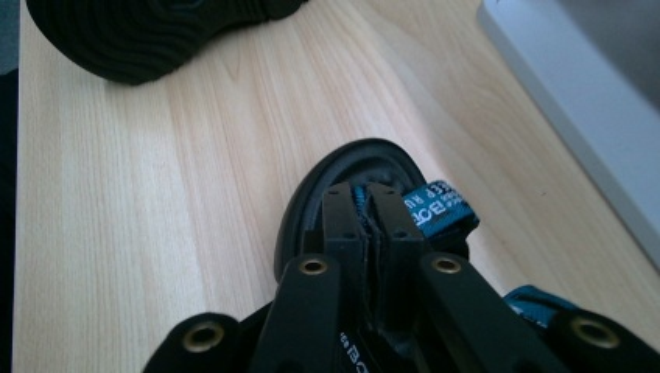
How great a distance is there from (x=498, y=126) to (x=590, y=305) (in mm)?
110

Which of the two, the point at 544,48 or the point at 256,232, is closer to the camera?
the point at 256,232

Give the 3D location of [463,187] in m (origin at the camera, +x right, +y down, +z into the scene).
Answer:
(0.076, 0.001, 0.193)

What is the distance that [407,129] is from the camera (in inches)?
8.13

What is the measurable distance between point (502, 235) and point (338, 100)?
12.3 centimetres

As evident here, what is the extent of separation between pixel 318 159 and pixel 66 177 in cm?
13.7

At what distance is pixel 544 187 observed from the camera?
0.196 meters

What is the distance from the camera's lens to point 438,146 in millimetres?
203

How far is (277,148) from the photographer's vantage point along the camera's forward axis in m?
0.196

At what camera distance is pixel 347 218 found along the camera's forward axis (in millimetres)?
86

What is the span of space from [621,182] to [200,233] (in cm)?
23.2

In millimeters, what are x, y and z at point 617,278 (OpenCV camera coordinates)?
(151, 49, 177)

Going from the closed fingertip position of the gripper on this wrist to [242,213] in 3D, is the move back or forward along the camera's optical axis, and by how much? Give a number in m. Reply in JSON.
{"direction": "forward", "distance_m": 0.067}

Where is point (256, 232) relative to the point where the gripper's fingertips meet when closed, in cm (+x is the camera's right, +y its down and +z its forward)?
(-4.7, 1.7, 6.3)

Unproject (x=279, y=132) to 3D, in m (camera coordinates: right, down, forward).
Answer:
(-0.030, -0.032, 0.200)

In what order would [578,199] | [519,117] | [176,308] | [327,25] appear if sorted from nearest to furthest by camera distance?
1. [176,308]
2. [578,199]
3. [519,117]
4. [327,25]

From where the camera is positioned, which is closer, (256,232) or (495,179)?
(256,232)

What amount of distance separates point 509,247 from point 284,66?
17.3 cm

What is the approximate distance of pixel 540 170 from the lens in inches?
7.90

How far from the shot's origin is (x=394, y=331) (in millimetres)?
81

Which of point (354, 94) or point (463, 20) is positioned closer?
point (354, 94)

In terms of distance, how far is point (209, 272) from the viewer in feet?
0.544

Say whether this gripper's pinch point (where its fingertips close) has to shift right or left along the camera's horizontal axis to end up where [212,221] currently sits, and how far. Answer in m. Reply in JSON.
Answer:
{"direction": "left", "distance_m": 0.070}

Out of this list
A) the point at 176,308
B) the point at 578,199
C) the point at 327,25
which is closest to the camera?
the point at 176,308

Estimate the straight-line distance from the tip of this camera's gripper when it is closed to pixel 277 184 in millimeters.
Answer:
84

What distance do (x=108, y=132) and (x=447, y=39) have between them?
229 millimetres

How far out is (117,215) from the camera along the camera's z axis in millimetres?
175
